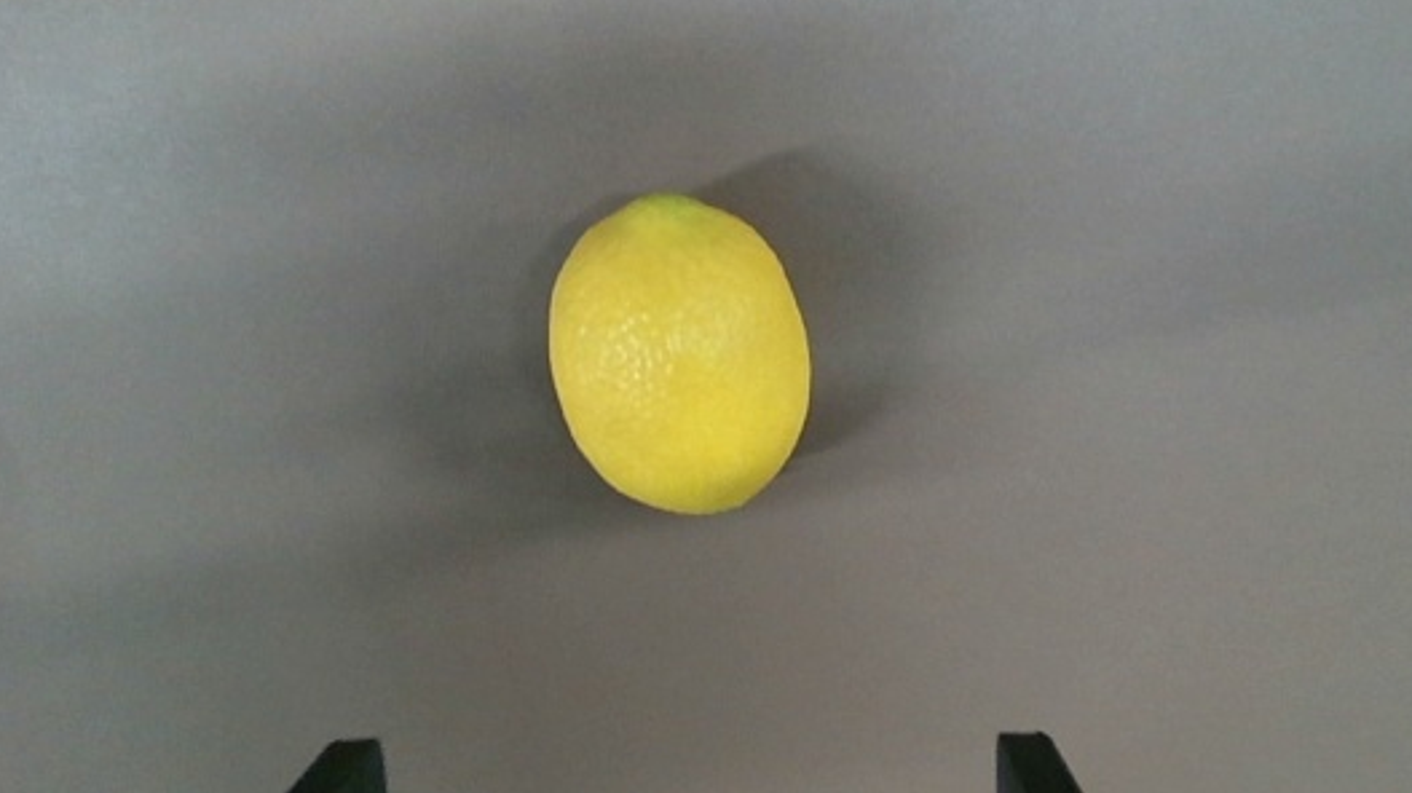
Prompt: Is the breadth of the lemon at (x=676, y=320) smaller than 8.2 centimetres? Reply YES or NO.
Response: YES

